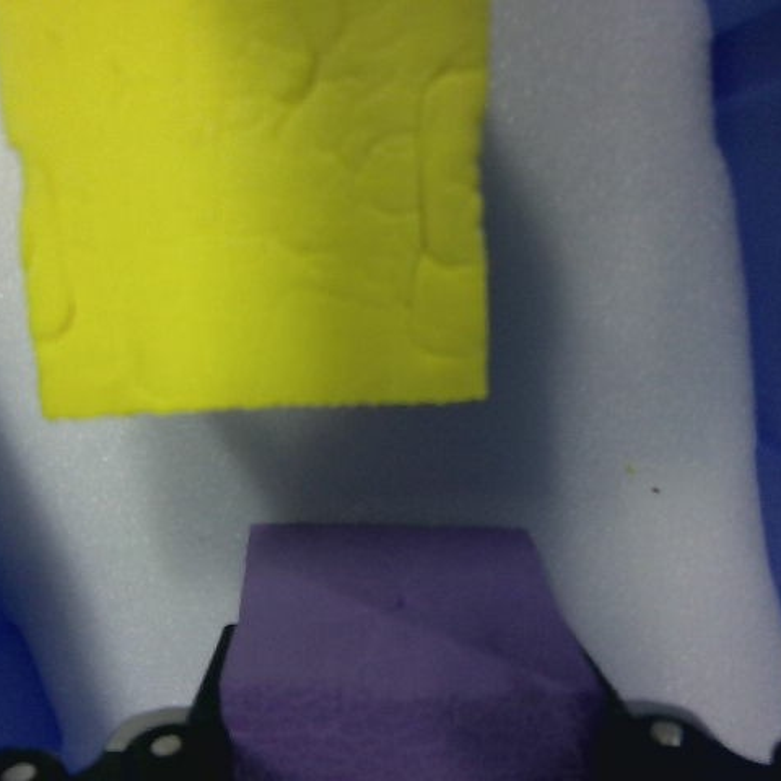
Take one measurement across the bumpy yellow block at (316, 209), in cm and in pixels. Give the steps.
Actual size ~ 5.6 cm
Endpoints: (21, 209), (480, 209)
Apparent size = 480 - 21 = 459 px
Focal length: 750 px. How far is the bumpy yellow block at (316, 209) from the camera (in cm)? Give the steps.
Distance = focal length * actual size / apparent size = 750 * 5.6 / 459 = 9.2 cm
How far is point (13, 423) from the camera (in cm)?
16.6
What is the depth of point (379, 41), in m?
0.088
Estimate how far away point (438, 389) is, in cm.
9.8
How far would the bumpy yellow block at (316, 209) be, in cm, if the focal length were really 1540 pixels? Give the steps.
Distance = focal length * actual size / apparent size = 1540 * 5.6 / 459 = 18.8 cm
